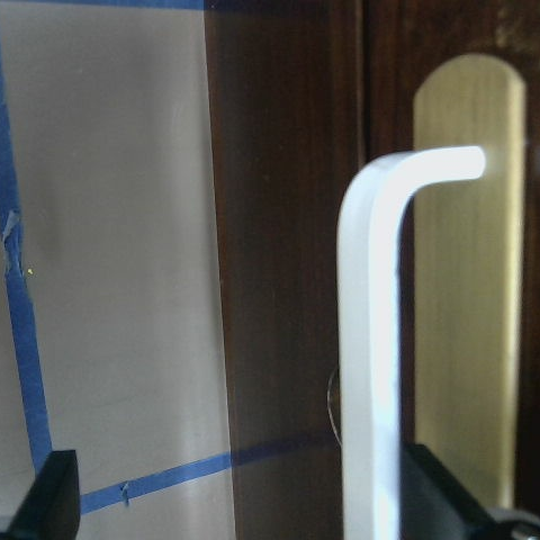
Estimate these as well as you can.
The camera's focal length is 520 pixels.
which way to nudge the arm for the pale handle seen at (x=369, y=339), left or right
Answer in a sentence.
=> Measured against the claw, the pale handle seen at (x=369, y=339) lies right.
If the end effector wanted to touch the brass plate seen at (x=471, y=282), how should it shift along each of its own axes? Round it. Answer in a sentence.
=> The TCP reaches the brass plate seen at (x=471, y=282) after a tool-frame translation of 6 centimetres to the right, 6 centimetres up and 2 centimetres back.
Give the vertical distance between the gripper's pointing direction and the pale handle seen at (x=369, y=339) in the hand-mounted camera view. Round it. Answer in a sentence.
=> Looking through the wrist camera, the vertical separation between the gripper's forward line and the pale handle seen at (x=369, y=339) is 5 centimetres up.
